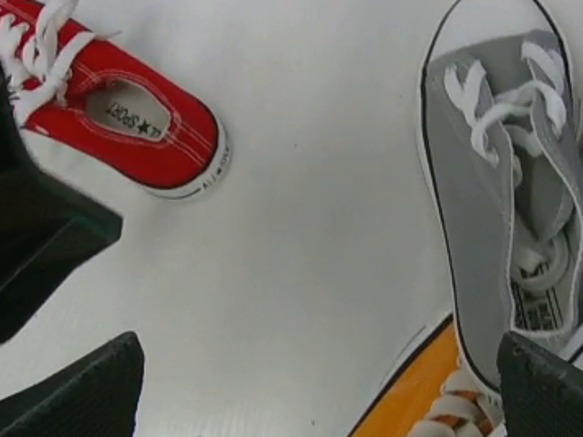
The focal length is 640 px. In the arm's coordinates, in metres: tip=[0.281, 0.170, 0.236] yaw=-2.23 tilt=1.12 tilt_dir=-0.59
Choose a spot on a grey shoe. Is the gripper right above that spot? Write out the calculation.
Grey shoe: at (500, 153)
Where the gripper would land: (378, 387)
Offset right in the image: about 0.063 m
Offset up in the image: about 0.101 m
Image right, in the arm's axes = (cos(yaw), sin(yaw)) = (cos(-2.23), sin(-2.23)) = (-0.612, -0.790)
Image up, in the arm's axes = (-sin(yaw), cos(yaw)) = (0.790, -0.612)
Move = offset right * image right + offset up * image up = 0.063 * (-0.612, -0.790) + 0.101 * (0.790, -0.612) = (0.041, -0.112) m
Goal = tip + move = (0.281, 0.170) + (0.041, -0.112) = (0.322, 0.058) m
Distance to move = sqrt(0.041^2 + (-0.112)^2) = 0.119 m
Lined up (within 0.02 m)? 0.119 >= 0.02, so no
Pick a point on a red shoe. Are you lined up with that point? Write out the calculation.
Red shoe: at (82, 92)
Where the gripper would land: (378, 387)
Offset right in the image: about -0.175 m
Offset up in the image: about 0.180 m
Image right, in the arm's axes = (cos(yaw), sin(yaw)) = (cos(-2.23), sin(-2.23)) = (-0.612, -0.790)
Image up, in the arm's axes = (-sin(yaw), cos(yaw)) = (0.790, -0.612)
Move = offset right * image right + offset up * image up = -0.175 * (-0.612, -0.790) + 0.180 * (0.790, -0.612) = (0.249, 0.028) m
Goal = tip + move = (0.281, 0.170) + (0.249, 0.028) = (0.530, 0.198) m
Distance to move = sqrt(0.249^2 + 0.028^2) = 0.251 m
Lined up (within 0.02 m)? 0.251 >= 0.02, so no
